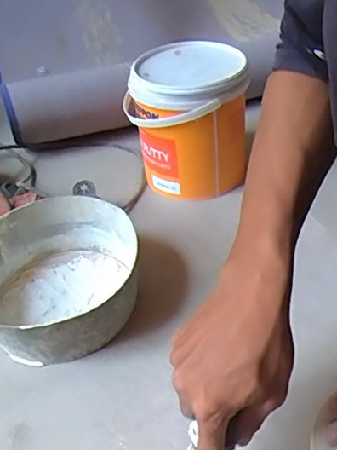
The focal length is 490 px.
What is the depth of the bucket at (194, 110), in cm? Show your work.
Opposite edges: (186, 41), (186, 200)
Actual size ≈ 22.5 cm
Size in the image = 200 - 41 = 159 px
Distance = focal length · actual size / size in the image = 490 · 22.5 / 159 = 69.3 cm
